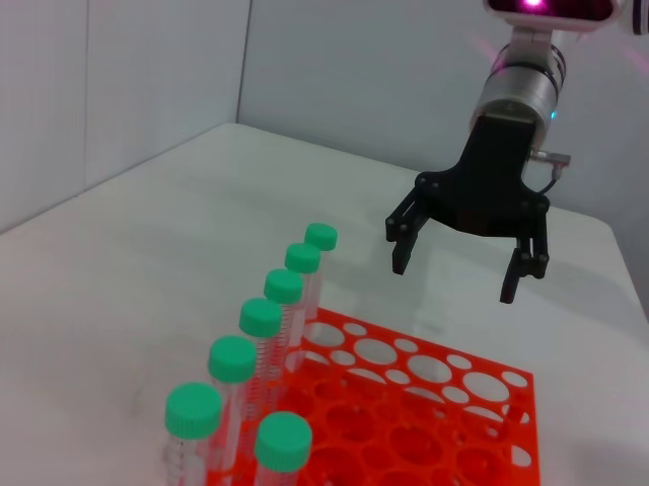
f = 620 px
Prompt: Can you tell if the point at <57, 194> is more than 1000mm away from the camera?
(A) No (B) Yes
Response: A

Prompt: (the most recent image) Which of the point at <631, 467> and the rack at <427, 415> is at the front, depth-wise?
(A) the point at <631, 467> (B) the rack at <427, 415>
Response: B

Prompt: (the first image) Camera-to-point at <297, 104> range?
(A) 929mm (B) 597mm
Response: A

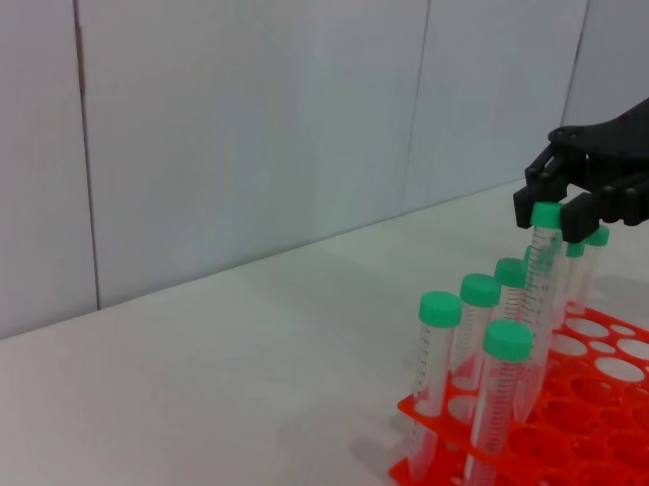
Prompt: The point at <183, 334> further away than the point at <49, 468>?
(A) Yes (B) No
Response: A

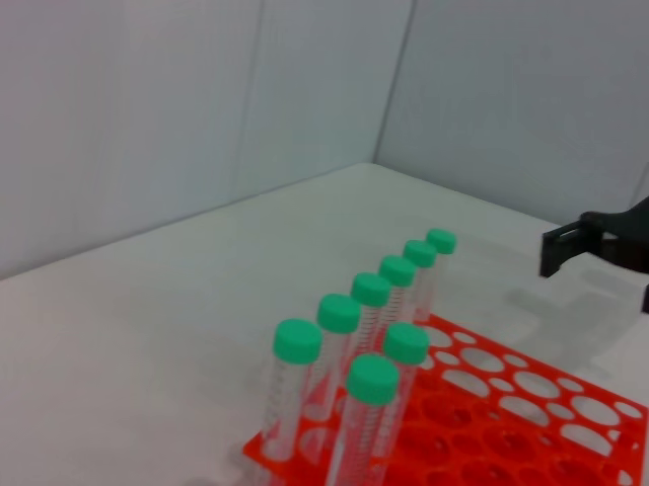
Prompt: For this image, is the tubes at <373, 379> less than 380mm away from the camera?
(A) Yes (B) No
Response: A

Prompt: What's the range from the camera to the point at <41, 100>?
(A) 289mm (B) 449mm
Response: B

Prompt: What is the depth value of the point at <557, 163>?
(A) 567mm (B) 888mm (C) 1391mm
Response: B

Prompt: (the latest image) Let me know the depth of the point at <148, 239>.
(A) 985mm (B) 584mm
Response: B

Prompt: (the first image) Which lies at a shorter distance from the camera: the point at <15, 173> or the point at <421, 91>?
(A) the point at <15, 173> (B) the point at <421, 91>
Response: A

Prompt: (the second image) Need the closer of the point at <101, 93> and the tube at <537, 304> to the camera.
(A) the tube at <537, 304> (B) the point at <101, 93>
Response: A

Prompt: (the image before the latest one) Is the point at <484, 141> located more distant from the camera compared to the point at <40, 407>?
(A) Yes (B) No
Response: A

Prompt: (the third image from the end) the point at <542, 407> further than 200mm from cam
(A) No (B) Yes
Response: B

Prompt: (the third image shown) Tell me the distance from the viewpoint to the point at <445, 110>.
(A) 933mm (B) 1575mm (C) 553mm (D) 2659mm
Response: A

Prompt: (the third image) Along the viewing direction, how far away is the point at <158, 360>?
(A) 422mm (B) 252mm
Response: A

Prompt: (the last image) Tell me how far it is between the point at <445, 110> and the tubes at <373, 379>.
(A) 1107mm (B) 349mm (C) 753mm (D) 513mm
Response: C

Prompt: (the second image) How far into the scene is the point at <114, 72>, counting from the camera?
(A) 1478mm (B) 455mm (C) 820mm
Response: B

